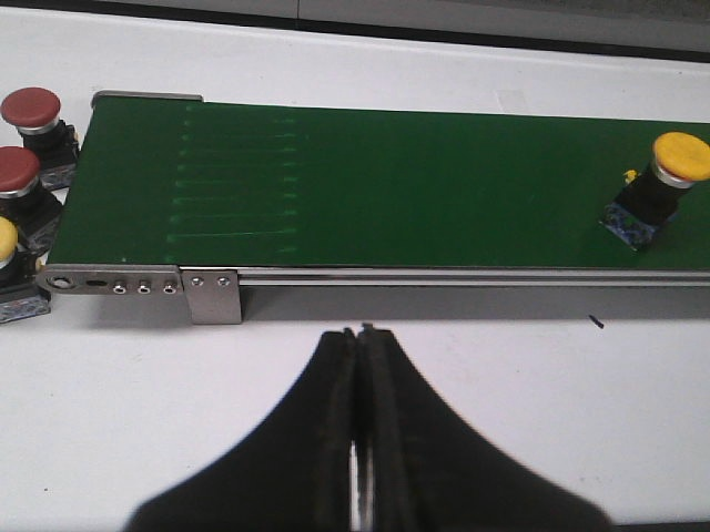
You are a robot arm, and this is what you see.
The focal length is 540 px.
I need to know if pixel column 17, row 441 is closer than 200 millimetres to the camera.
Nope
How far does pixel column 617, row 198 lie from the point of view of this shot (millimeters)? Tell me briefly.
Maybe 382 millimetres.
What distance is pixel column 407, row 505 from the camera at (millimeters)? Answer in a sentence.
Pixel column 407, row 505 sits about 65 millimetres away.
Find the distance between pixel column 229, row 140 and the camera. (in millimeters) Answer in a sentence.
It's roughly 394 millimetres from the lens.
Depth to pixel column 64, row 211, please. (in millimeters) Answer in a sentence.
The depth is 342 millimetres.
